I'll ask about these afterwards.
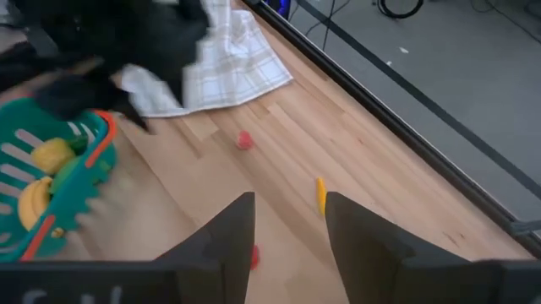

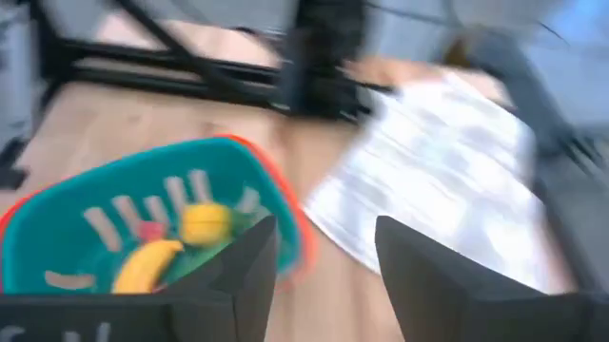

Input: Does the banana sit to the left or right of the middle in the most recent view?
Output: left
